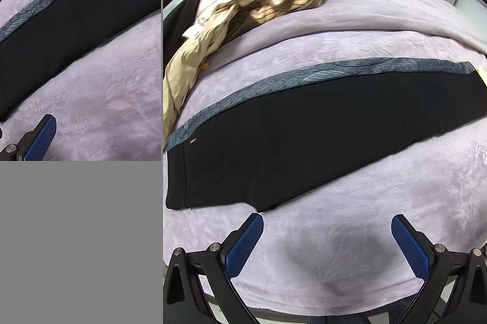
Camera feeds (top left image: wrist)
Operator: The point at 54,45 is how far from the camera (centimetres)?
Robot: From the lens, the point at 54,45 is about 26.3 cm away.
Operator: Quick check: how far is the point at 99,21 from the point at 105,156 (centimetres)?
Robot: The direct distance between the point at 99,21 and the point at 105,156 works out to 21.0 cm.
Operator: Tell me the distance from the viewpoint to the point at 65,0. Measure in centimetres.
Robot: From where the picture was taken, the point at 65,0 is about 26.4 cm away.
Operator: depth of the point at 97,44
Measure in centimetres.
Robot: From the viewpoint of this photo, the point at 97,44 is 23.3 cm away.
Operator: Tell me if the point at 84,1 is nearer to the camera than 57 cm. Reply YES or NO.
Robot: YES
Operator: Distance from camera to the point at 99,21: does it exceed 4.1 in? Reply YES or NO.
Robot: YES
